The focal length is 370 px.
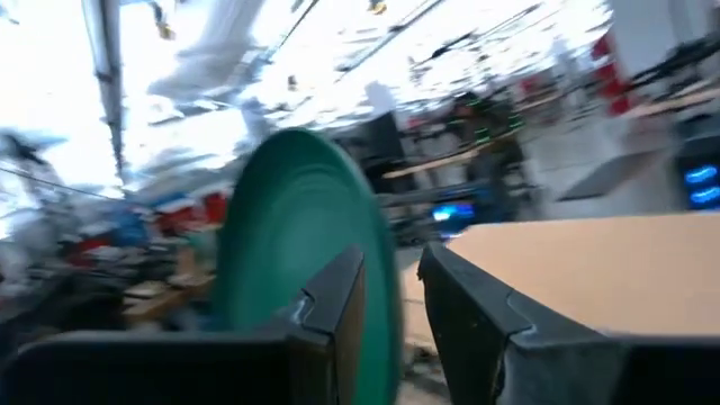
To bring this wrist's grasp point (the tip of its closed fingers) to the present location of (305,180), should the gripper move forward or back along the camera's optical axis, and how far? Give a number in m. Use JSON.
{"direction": "forward", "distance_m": 0.161}

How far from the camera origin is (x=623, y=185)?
3.239 meters

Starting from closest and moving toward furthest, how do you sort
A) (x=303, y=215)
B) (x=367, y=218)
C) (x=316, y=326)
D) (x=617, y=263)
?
(x=316, y=326) < (x=367, y=218) < (x=303, y=215) < (x=617, y=263)

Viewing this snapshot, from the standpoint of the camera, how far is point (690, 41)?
2.410 meters

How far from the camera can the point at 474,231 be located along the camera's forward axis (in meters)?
1.442

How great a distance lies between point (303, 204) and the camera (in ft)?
0.902

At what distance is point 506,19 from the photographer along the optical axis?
4.561 meters

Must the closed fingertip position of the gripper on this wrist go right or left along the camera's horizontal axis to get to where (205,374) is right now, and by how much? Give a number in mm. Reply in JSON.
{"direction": "left", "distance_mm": 25}

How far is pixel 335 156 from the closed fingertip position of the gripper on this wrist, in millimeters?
133

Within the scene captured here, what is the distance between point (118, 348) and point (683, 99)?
303.9cm

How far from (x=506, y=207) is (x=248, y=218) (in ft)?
10.767

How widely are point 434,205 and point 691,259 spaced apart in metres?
2.675

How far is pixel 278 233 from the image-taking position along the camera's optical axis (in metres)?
0.300

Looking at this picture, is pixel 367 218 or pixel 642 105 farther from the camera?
pixel 642 105

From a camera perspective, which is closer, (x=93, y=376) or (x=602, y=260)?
(x=93, y=376)

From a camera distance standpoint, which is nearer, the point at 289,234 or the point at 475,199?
the point at 289,234

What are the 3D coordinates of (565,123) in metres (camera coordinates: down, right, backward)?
(-1.031, 2.689, -4.715)

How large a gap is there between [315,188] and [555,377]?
0.736ft

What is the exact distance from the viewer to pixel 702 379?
0.115 ft

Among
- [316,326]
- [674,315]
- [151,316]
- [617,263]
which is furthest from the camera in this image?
[151,316]

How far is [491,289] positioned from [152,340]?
6.2 cm

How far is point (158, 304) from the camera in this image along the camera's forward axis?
1.968m

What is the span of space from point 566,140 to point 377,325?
5367 millimetres

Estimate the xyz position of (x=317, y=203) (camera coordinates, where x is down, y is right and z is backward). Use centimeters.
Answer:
(0.0, -2.9, -26.1)

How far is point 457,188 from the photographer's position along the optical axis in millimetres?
3377

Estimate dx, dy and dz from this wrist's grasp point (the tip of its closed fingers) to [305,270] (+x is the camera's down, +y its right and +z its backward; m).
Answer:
(0.032, -0.050, -0.162)

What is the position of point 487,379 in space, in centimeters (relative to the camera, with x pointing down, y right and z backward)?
(3.2, 2.3, -6.6)
